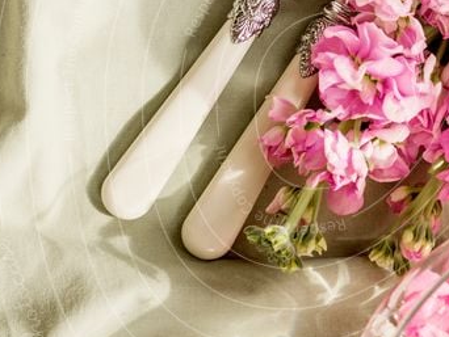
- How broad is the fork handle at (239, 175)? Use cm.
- 2.0 cm
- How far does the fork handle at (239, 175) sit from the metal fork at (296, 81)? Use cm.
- 4.5 cm
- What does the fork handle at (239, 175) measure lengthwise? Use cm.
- 8.9 cm
